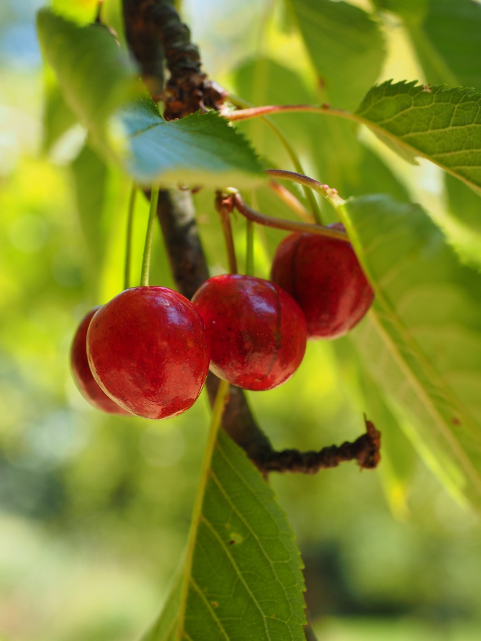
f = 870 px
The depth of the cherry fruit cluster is one hundred forty-eight millimetres.
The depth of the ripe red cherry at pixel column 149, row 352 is one hundred thirty-six millimetres.
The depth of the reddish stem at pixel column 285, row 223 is one hundred sixty-five millimetres.
